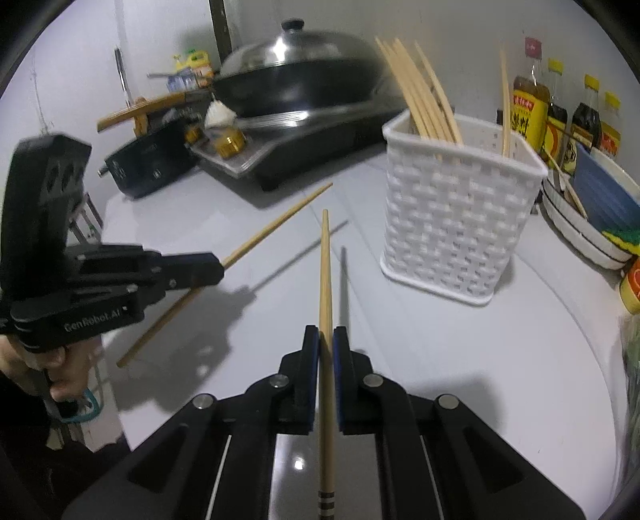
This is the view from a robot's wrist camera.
<question>How far is point (119, 199) from me, looking through this camera? In m, please. No need to be exact.</question>
<answer>0.48 meters</answer>
<question>Which is closer to where the photo was taken from, point (359, 259) or point (398, 299)?</question>
<answer>point (398, 299)</answer>
<question>how far away is point (359, 259) from point (119, 199)
In m, please. No need to be exact.</question>
<answer>0.67 meters</answer>
<question>What's the as-the-crow-flies distance from point (502, 351) to point (205, 267)? In m, please. No need to be exact.</question>
<answer>0.22 meters</answer>
<question>Which lies at a shorter distance from the camera: point (199, 140) or point (205, 267)?</question>
<answer>point (205, 267)</answer>
